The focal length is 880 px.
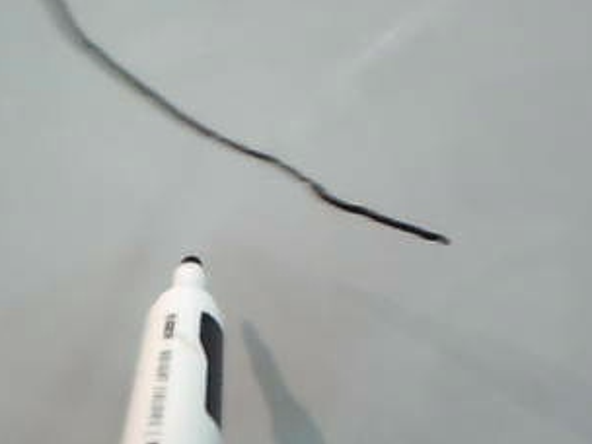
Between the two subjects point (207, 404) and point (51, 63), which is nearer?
point (207, 404)

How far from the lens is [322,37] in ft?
0.548

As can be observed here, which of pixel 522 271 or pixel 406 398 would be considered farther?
pixel 406 398

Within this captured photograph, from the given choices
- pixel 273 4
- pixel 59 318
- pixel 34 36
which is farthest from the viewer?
pixel 59 318

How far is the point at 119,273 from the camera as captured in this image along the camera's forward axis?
0.228 metres

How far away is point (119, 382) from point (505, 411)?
0.368ft

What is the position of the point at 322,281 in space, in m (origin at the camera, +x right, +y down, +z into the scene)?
(0.006, 0.014, 0.203)

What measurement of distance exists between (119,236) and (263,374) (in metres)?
0.052

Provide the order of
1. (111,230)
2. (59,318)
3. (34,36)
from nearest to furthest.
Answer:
(34,36)
(111,230)
(59,318)

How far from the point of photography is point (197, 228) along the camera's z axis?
208mm

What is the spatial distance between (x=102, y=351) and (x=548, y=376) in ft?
0.404

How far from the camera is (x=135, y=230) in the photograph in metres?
0.217

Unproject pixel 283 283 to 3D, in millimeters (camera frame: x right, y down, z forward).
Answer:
(-3, 14, 208)

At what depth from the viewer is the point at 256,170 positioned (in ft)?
0.627

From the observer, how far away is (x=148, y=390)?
0.128 metres

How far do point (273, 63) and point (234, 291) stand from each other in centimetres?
6.5

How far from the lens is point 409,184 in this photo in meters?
0.178

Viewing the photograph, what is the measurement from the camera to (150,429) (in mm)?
120

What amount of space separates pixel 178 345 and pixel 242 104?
0.208 ft

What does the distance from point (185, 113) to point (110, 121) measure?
0.021 m

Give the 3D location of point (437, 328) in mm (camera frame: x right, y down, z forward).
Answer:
(31, 23, 197)

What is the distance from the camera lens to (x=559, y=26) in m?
0.149

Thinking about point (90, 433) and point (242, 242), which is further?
point (90, 433)
